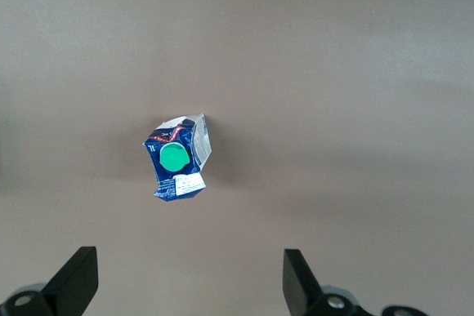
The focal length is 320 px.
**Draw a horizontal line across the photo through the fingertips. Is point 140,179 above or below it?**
Above.

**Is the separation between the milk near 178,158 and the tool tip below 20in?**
Yes.

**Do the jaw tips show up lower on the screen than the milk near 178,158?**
Yes.

